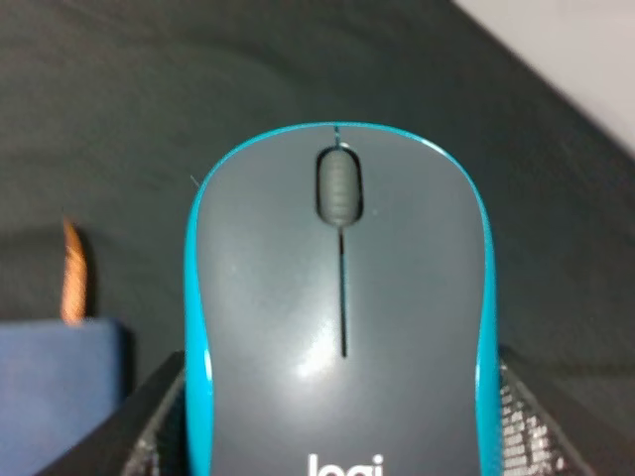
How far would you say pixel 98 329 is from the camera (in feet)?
0.772

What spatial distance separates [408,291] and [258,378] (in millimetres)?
29

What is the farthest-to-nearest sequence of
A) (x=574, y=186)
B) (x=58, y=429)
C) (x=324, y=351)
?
(x=574, y=186), (x=58, y=429), (x=324, y=351)

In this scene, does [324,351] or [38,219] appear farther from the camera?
[38,219]

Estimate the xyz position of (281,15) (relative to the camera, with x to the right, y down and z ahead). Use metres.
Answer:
(-0.018, -0.105, 0.284)

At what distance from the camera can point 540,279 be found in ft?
0.890

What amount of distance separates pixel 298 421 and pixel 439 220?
0.144 feet

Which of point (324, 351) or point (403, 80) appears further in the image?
point (403, 80)

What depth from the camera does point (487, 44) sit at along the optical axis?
0.952 ft

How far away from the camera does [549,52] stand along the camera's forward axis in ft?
0.928

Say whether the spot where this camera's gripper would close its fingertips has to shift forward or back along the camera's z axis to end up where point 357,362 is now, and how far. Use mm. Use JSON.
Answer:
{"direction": "back", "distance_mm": 24}

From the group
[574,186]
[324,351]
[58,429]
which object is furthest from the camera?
[574,186]

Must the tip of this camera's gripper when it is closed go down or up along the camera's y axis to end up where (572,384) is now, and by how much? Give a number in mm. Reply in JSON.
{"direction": "down", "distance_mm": 32}

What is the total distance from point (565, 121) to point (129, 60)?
0.663 feet

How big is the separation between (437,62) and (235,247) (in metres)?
0.211

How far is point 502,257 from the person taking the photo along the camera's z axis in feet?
0.894

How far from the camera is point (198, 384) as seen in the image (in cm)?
10.0

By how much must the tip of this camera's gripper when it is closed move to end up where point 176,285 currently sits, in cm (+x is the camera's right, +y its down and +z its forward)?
(-6.4, -1.0, 13.9)

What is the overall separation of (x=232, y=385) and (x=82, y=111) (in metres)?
0.208

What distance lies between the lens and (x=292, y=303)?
100 mm

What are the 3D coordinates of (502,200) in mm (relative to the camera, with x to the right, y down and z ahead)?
(84, -18, 277)

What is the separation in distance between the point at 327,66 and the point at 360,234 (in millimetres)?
193

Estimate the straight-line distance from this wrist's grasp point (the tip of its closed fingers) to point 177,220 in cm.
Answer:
16.1

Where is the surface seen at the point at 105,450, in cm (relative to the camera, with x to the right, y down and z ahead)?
(-3.1, 3.1, 9.0)

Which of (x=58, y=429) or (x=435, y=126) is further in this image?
(x=435, y=126)

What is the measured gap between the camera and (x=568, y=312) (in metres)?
0.269

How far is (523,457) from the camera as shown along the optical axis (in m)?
0.107
